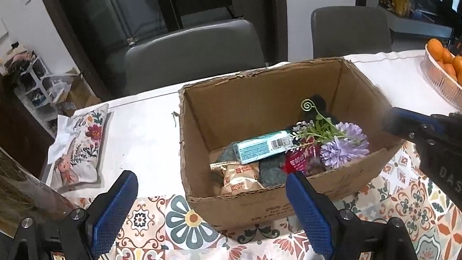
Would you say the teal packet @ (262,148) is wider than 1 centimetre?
Yes
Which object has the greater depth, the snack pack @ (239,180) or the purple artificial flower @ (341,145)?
snack pack
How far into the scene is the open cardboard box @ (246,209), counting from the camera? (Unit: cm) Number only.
17.7
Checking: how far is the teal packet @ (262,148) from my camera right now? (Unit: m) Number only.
0.244
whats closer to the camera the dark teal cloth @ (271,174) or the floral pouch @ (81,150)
dark teal cloth
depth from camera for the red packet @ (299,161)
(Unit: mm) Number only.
240
